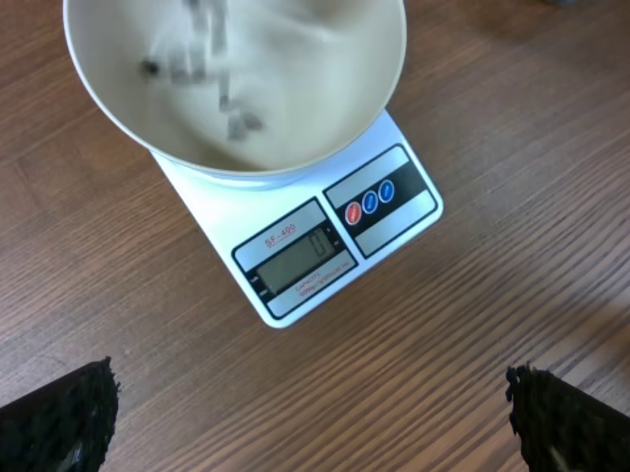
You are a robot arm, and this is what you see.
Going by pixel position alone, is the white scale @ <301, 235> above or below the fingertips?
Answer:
above
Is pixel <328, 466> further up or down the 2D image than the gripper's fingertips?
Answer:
down
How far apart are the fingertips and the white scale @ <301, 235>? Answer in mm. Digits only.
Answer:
192
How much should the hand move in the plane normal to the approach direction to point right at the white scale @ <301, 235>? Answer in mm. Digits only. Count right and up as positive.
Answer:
[-15, -52]
